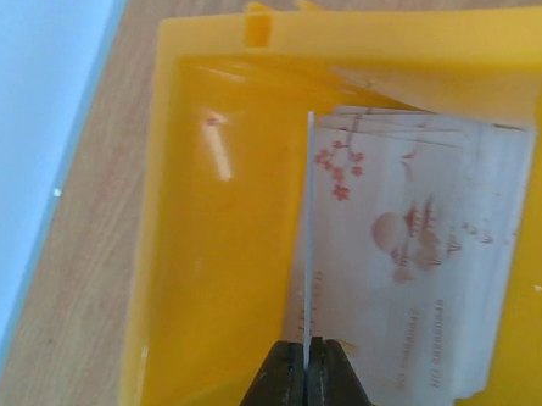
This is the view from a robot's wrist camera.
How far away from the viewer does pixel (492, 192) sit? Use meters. Approximately 0.129 meters
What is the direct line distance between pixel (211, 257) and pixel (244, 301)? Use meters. Approximately 0.023 meters
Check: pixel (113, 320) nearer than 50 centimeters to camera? Yes
